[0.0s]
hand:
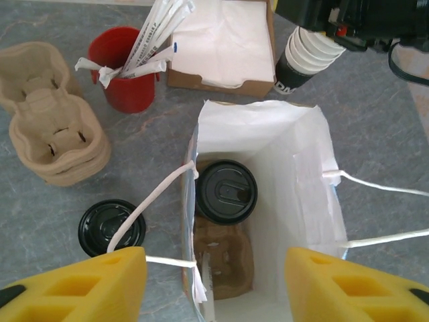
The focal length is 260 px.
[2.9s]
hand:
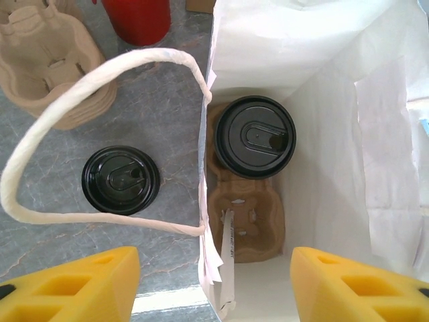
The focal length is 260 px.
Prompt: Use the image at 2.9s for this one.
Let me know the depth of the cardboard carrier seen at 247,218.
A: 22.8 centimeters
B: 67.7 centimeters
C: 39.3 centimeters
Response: C

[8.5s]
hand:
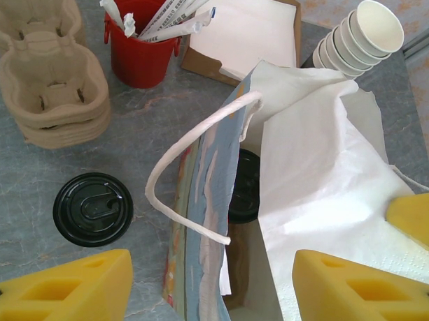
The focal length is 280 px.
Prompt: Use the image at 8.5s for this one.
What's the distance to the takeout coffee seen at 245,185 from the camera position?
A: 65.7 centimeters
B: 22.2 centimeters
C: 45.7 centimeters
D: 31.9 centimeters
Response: D

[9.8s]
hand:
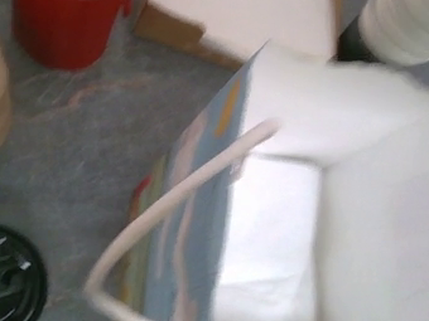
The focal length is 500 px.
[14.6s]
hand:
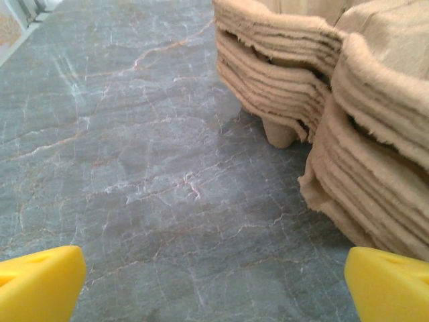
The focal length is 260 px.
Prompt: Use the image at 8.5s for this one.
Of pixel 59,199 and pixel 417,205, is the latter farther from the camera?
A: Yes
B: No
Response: B

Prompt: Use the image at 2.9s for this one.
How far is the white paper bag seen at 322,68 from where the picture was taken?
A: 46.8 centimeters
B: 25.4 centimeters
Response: B

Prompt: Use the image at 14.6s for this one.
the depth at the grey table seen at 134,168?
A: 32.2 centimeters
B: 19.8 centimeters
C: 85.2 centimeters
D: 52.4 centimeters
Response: B

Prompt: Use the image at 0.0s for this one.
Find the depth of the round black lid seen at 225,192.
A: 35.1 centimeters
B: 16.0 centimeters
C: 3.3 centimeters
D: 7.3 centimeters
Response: A

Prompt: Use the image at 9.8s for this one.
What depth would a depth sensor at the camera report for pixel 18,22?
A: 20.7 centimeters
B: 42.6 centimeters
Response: B

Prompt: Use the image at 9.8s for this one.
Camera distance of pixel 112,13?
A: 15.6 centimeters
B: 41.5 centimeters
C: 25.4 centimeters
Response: B

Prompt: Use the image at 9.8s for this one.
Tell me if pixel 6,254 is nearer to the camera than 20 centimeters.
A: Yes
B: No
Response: B

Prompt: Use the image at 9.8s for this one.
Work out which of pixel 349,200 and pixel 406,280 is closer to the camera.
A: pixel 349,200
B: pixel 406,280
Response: B

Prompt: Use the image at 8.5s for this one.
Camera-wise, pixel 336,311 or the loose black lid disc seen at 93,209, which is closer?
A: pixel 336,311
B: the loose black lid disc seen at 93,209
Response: A

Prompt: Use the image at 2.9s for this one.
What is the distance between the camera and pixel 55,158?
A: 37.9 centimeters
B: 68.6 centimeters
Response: A

